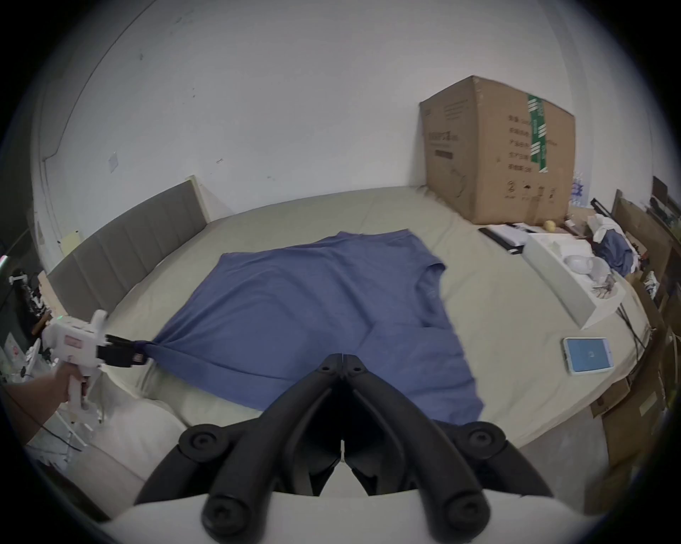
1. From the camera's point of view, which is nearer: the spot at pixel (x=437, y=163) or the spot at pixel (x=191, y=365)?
It's the spot at pixel (x=191, y=365).
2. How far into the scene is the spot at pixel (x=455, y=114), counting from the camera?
Roughly 0.50 m from the viewpoint.
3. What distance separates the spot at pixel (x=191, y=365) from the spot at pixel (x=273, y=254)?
approx 0.38 m
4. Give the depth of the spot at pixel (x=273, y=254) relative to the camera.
About 0.58 m.
